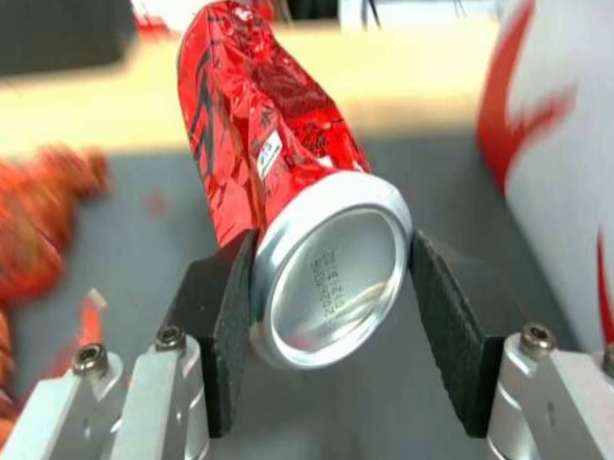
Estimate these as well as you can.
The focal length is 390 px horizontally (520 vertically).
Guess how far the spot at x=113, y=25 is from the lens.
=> Approx. 445mm
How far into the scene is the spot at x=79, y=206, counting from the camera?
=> Approx. 284mm
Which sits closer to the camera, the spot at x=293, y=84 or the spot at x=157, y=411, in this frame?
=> The spot at x=157, y=411
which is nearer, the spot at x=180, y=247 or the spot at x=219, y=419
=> The spot at x=219, y=419
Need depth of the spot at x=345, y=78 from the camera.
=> Approx. 414mm
